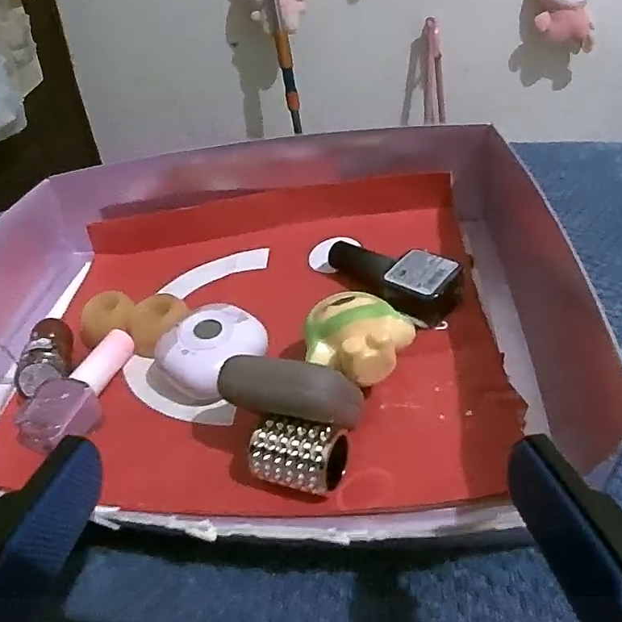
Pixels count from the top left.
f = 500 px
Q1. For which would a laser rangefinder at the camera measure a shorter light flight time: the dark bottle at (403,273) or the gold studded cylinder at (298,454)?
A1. the gold studded cylinder

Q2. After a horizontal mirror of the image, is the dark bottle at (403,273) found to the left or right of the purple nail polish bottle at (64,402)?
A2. left

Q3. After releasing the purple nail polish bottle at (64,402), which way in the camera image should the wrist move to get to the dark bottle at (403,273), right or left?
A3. right

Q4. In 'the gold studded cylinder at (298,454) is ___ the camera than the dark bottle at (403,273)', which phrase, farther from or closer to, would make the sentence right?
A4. closer to

